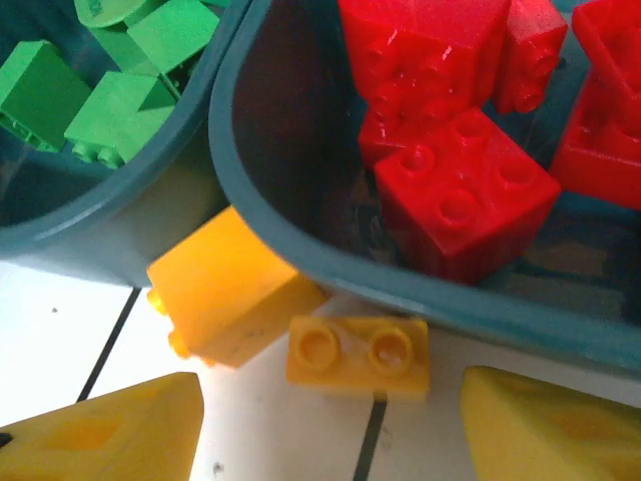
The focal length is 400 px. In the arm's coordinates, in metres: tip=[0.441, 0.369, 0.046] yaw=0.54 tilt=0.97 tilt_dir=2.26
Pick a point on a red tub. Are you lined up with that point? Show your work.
Red tub: pixel (300, 241)
Going straight down, the gripper lands at: (328, 390)
Gap right in the picture ≈ 0.004 m
Gap up in the picture ≈ 0.020 m
Picture right, in the arm's axes = (cos(yaw), sin(yaw)) = (cos(0.54), sin(0.54)) = (0.858, 0.514)
Picture up, in the arm's axes = (-sin(yaw), cos(yaw)) = (-0.514, 0.858)
Move = gap right × picture right + gap up × picture up = 0.004 × (0.858, 0.514) + 0.020 × (-0.514, 0.858) = (-0.007, 0.019) m
Goal = tip + move = (0.441, 0.369) + (-0.007, 0.019) = (0.434, 0.388) m
Distance to move = √((-0.007)² + 0.019²) = 0.02025 m
Lined up (within 0.02 m)? 0.02025 ≥ 0.02, so no
